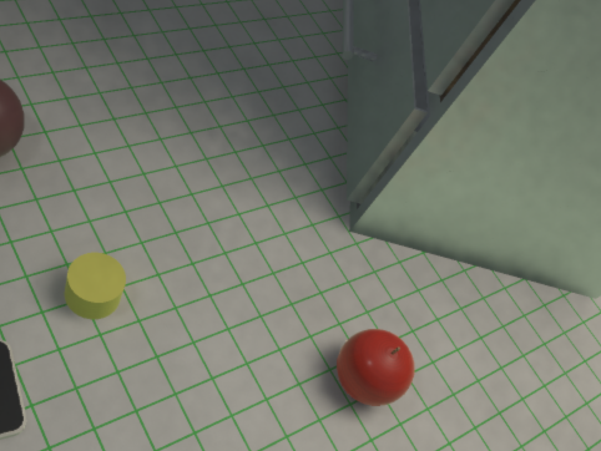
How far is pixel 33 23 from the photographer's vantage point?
2.123 ft

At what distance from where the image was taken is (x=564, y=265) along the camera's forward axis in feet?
2.244

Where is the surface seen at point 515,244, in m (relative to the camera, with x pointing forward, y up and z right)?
(0.658, -0.020, 0.207)

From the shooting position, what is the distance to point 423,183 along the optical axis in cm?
59.2

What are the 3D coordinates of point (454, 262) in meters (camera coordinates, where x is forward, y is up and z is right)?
(0.682, -0.038, 0.155)

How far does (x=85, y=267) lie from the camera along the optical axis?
49.0 cm

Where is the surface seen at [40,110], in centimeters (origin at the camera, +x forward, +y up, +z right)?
(59.2, 10.5, -23.6)

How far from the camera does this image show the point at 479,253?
2.207 feet

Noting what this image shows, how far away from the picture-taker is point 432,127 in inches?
21.24

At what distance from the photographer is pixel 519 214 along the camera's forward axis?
62.1cm

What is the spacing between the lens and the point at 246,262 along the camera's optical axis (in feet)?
1.920

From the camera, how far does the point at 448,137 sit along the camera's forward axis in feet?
1.791
